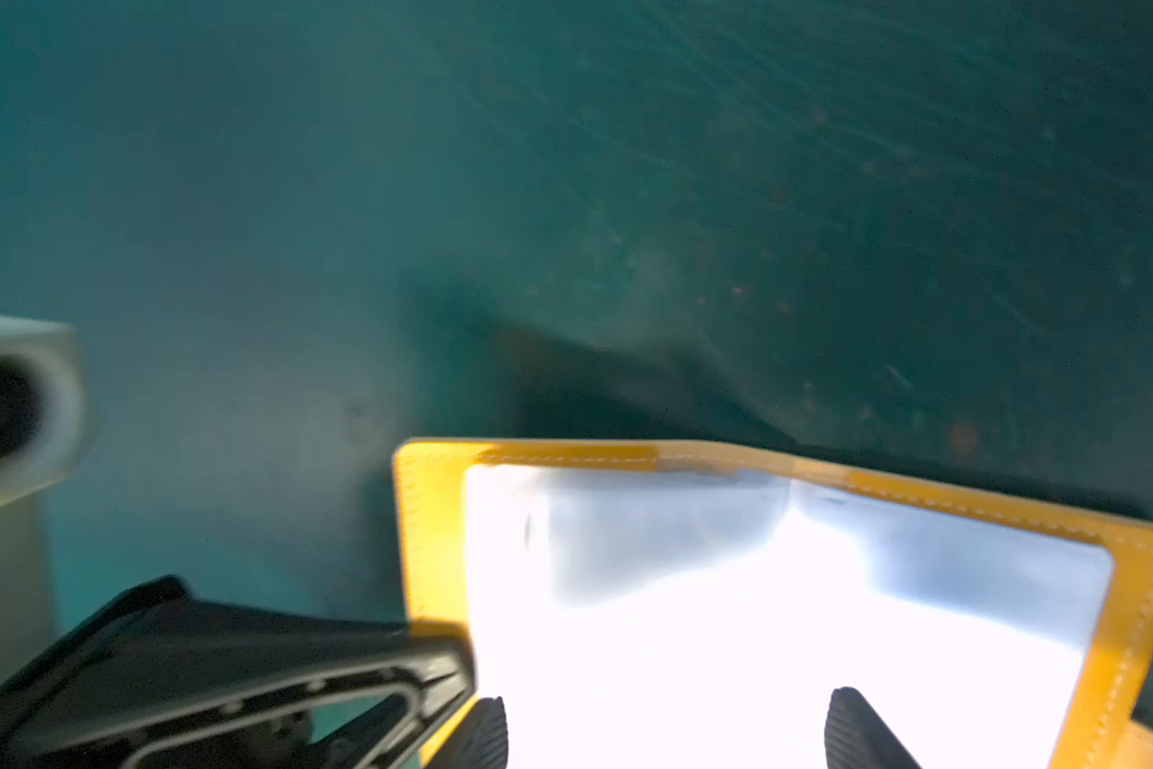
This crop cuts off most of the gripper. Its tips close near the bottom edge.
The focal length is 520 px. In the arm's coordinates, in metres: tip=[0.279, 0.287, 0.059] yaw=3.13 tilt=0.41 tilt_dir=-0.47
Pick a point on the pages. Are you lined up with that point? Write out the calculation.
Pages: at (743, 656)
Where the gripper would land: (692, 612)
Gap right in the image ≈ 0.012 m
Gap up in the image ≈ -0.013 m
Image right, in the arm's axes = (cos(yaw), sin(yaw)) = (cos(3.13), sin(3.13)) = (-1.000, 0.012)
Image up, in the arm's axes = (-sin(yaw), cos(yaw)) = (-0.012, -1.000)
Move = gap right × image right + gap up × image up = 0.012 × (-1.000, 0.012) + (-0.013) × (-0.012, -1.000) = (-0.012, 0.013) m
New position = tip + move = (0.279, 0.287) + (-0.012, 0.013) = (0.267, 0.300) m
Length of the move = √((-0.012)² + 0.013²) = 0.018 m
Lined up (within 0.02 m)? 0.018 < 0.02, so yes
